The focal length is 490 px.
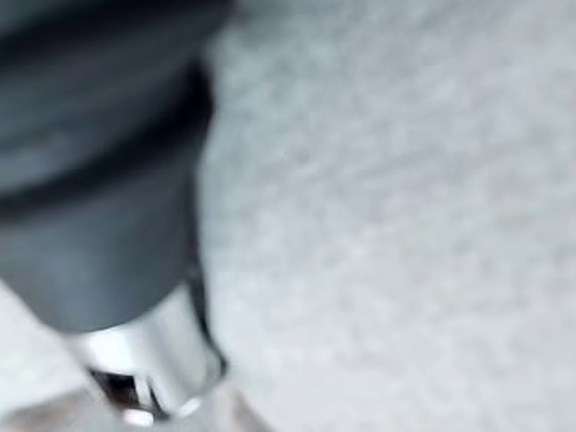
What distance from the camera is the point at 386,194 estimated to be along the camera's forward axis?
0.069 m

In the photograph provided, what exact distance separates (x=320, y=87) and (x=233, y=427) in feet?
0.204

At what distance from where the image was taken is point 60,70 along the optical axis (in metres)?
0.058

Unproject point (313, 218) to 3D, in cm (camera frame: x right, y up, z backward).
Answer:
(0.3, 0.0, -6.9)

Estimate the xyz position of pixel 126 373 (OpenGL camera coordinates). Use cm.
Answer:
(-2.4, -2.4, -7.0)

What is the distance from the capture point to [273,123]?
0.230ft

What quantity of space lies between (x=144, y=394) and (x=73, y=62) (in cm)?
5.0

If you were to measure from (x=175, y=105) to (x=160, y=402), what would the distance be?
4.6cm

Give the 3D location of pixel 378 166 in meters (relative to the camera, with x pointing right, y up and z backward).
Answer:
(0.012, 0.006, -0.069)

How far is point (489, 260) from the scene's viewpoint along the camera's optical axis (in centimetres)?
7.0

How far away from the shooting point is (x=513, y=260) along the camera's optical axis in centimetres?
7.1

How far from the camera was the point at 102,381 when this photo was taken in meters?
0.070

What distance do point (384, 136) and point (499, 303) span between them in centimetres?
2.7

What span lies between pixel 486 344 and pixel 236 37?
0.176 ft

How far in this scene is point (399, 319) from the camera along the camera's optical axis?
0.069 meters

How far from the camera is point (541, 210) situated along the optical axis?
71 mm

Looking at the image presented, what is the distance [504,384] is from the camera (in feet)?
0.224
